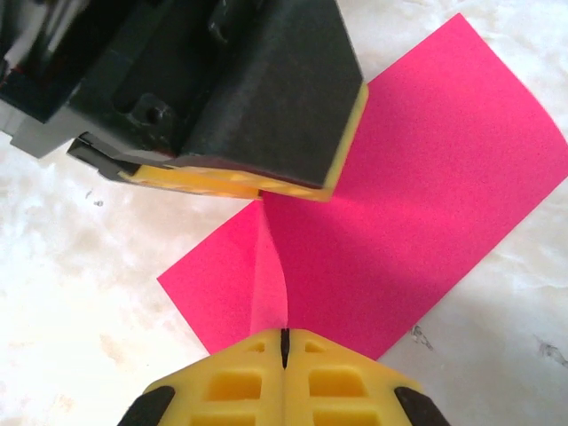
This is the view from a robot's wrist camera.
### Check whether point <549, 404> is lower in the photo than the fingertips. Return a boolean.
True

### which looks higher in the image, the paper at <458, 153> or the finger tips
The paper at <458, 153>

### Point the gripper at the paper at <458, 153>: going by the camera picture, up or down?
up

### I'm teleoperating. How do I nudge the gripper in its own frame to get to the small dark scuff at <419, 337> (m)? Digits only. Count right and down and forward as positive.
[+0.058, +0.041, +0.044]

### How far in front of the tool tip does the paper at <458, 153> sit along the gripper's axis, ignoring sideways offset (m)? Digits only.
0.105

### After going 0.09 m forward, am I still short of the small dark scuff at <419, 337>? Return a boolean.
False

